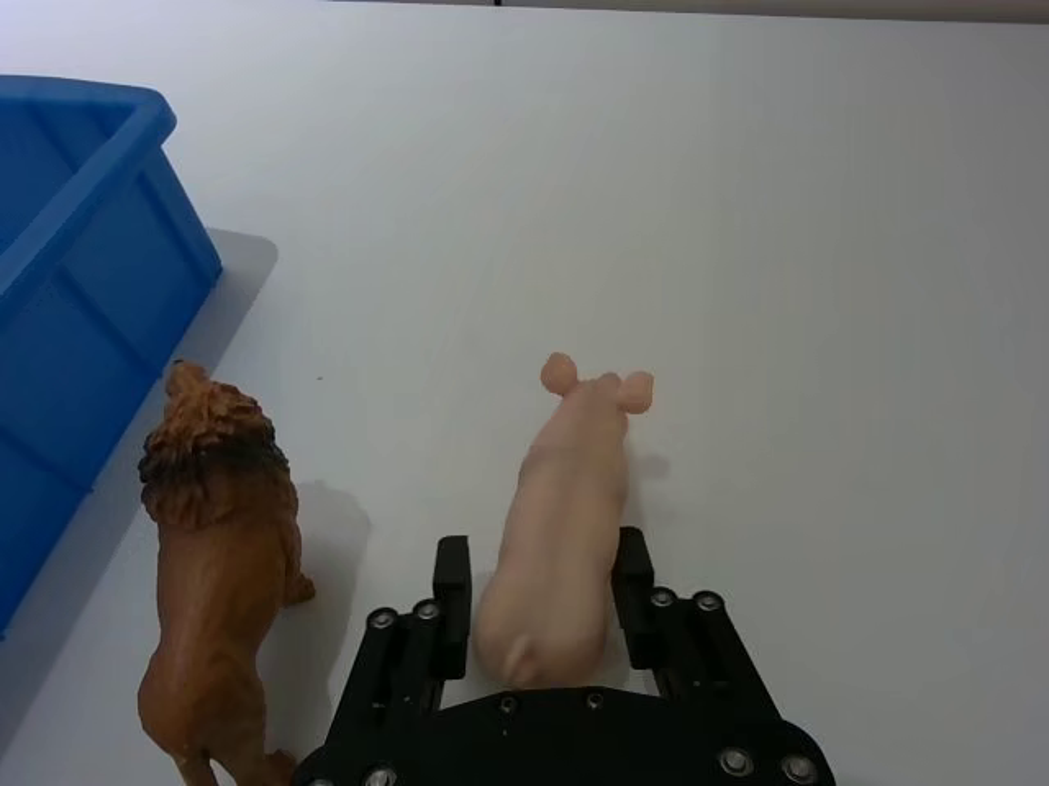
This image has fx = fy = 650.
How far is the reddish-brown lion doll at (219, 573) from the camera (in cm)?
15.1
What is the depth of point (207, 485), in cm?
14.3
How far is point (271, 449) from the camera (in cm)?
15.5
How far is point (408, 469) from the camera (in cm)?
21.1
